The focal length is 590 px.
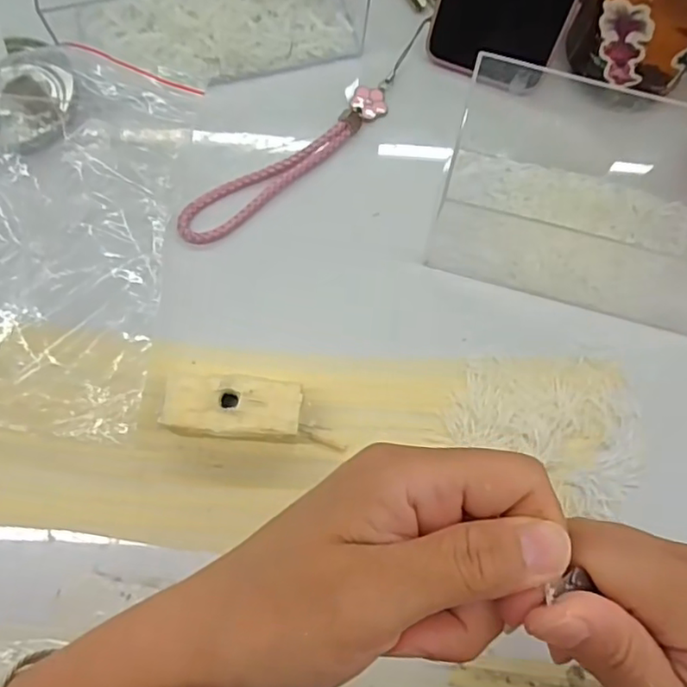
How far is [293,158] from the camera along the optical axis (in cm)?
35.0

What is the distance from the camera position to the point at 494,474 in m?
0.179

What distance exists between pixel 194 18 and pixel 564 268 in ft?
0.890

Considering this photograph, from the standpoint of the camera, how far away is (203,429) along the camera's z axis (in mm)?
280

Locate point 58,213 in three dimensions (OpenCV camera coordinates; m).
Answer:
(-0.158, -0.072, 0.326)

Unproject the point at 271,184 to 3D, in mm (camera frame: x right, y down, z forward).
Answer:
(-42, -93, 345)

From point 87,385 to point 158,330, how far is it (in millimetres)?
44

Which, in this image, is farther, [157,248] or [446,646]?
[157,248]

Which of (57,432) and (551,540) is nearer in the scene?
(551,540)

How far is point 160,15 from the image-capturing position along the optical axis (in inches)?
14.42

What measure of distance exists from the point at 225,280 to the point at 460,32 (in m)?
0.270

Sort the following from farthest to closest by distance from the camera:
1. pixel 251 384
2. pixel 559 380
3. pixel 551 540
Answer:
pixel 559 380 → pixel 251 384 → pixel 551 540

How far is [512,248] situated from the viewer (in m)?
0.337

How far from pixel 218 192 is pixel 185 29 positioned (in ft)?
0.364

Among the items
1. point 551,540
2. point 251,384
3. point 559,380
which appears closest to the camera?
point 551,540

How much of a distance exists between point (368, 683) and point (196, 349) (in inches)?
7.13

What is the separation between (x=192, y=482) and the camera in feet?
0.975

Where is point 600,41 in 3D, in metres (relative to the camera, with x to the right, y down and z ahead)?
(0.148, -0.174, 0.339)

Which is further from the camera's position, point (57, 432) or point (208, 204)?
point (208, 204)

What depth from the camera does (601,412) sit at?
313 millimetres

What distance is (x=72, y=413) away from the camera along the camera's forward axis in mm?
293

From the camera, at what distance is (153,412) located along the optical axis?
283 millimetres

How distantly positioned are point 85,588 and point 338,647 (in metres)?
0.177
